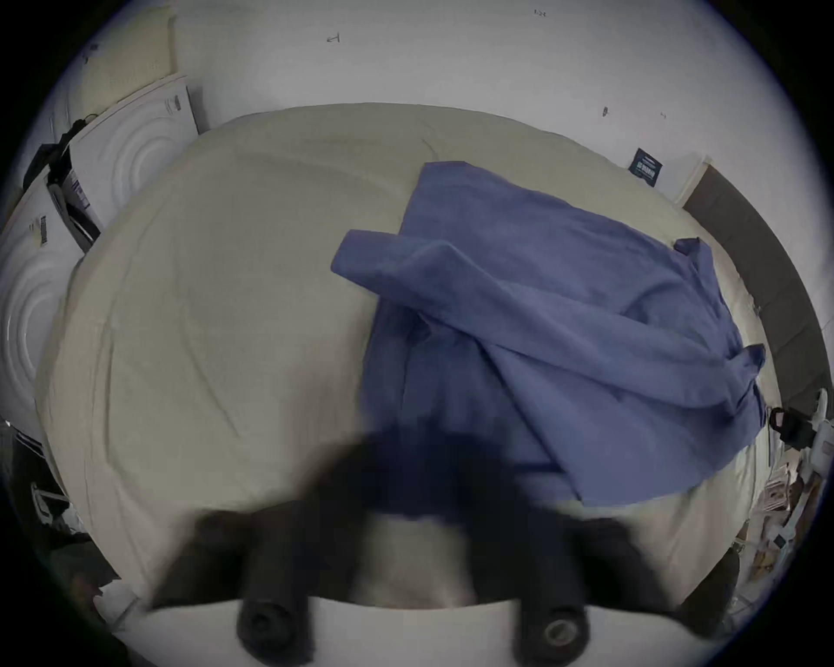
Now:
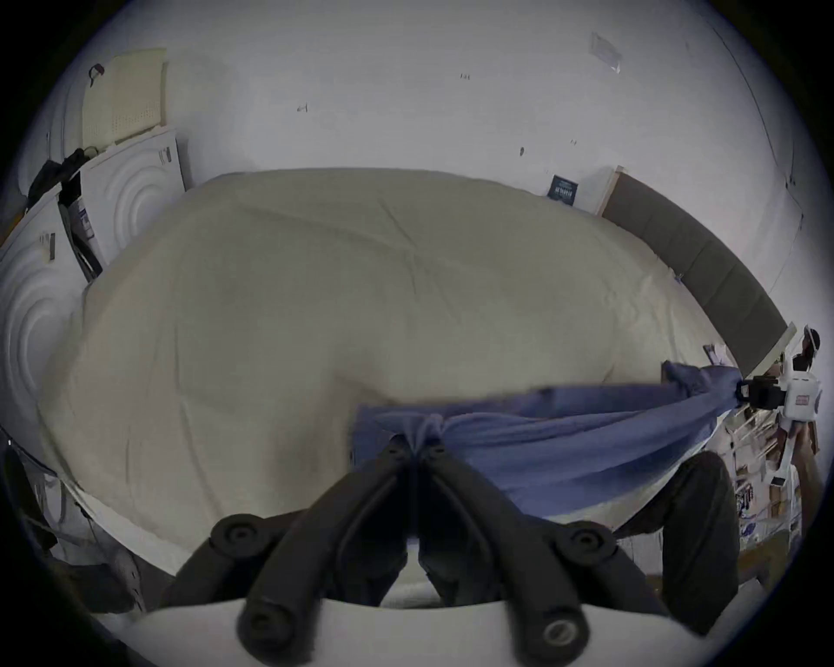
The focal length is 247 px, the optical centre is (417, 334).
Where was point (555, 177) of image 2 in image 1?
[639, 151]
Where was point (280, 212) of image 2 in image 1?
[275, 155]
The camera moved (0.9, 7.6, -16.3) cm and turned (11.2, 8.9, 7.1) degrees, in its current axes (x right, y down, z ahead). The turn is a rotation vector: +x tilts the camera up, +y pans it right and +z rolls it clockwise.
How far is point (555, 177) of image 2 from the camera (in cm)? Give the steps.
In image 1: (639, 151)
Lens distortion: too large to triangulate
Depth by eye ~ 96.6 cm
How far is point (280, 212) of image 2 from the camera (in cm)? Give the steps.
In image 1: (275, 155)
Lens distortion: too large to triangulate
Depth by eye ~ 43.2 cm
